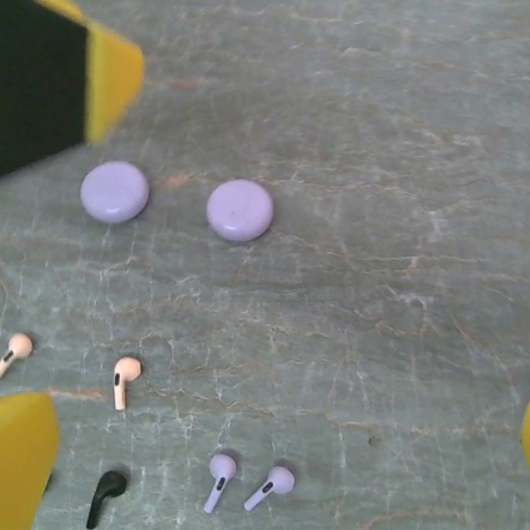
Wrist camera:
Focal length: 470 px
> Facing the camera, which way do I nudge the tiny pink earbud @ x=20, y=344 so it gets nearer the round lavender disc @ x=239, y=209, my right or left?
left
> To slide the round lavender disc horizontally in the image until it touches the tiny pink earbud @ x=20, y=344, which way does the round lavender disc move, left or right?
left
